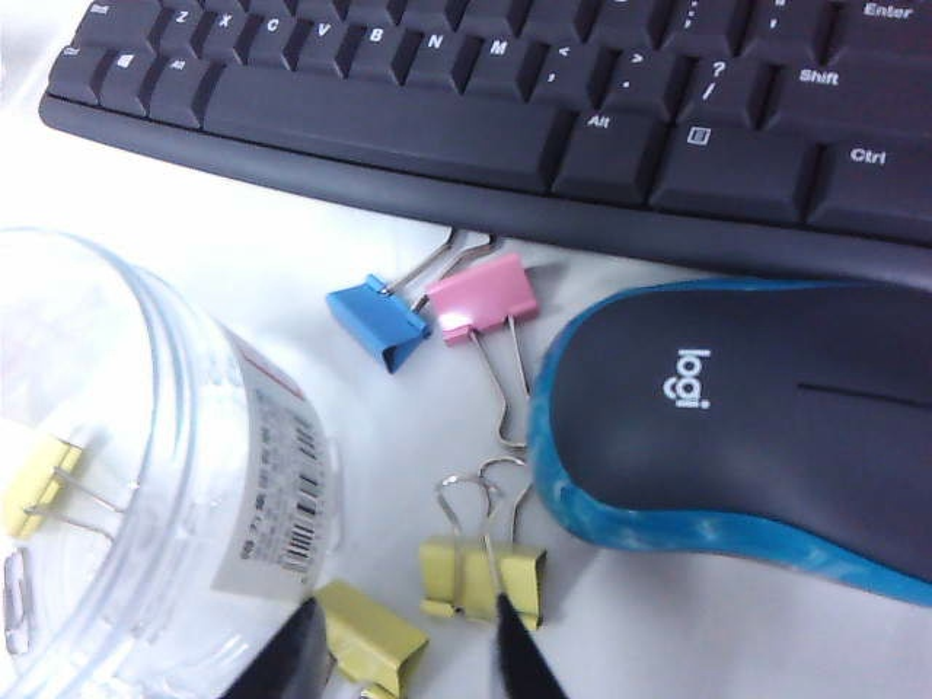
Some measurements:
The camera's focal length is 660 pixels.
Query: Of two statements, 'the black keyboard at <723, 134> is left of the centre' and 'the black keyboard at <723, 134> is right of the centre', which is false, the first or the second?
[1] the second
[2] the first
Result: 2
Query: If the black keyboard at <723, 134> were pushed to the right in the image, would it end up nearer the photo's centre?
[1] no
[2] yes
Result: 1
